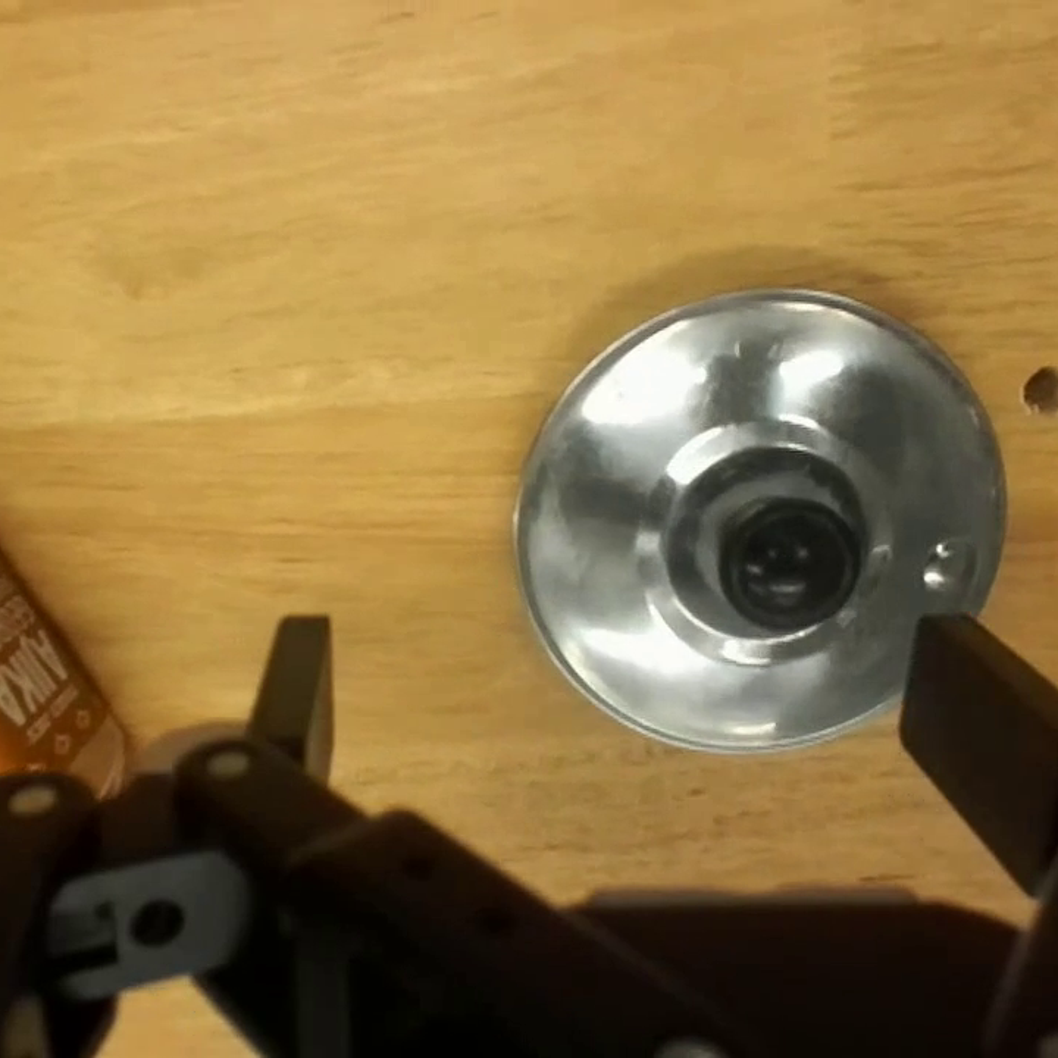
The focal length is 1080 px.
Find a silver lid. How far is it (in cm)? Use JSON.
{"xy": [760, 509], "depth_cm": 18.7}
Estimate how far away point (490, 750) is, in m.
0.241
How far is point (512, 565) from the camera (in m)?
0.228
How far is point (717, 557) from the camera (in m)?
0.192
